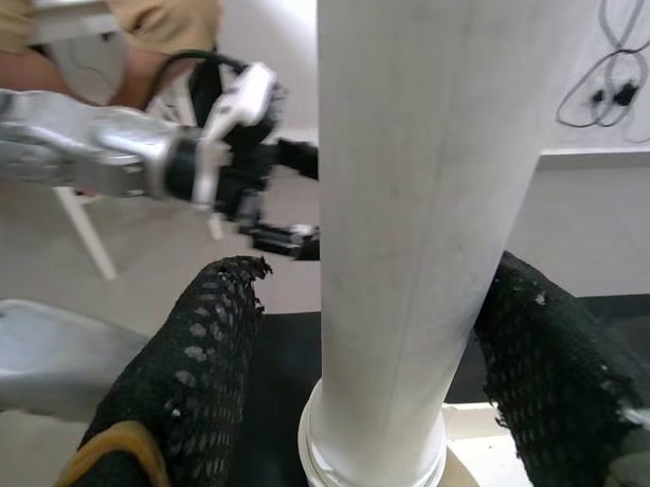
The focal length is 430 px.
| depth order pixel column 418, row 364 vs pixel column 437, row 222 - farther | Pixel column 418, row 364 |
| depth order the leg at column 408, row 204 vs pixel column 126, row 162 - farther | Pixel column 126, row 162 |
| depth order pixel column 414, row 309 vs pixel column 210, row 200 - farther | Pixel column 210, row 200 |
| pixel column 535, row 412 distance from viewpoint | 6.8 cm |
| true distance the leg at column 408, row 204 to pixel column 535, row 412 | 4.0 cm |
